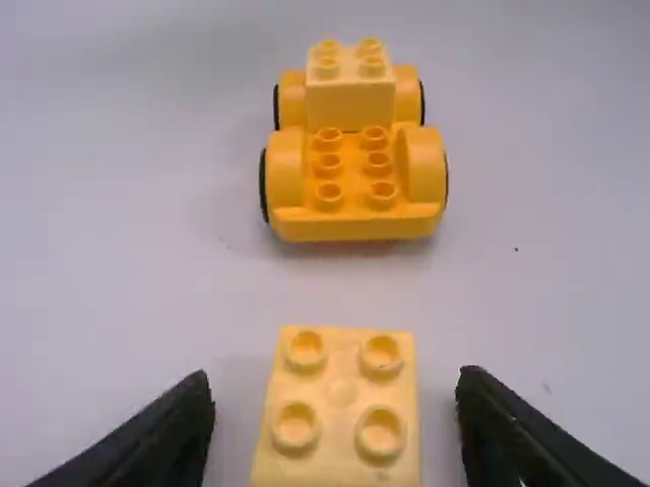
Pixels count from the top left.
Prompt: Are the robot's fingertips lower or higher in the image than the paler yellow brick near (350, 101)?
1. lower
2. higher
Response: 1.

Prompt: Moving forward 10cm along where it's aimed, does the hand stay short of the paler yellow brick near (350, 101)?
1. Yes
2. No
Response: 2.

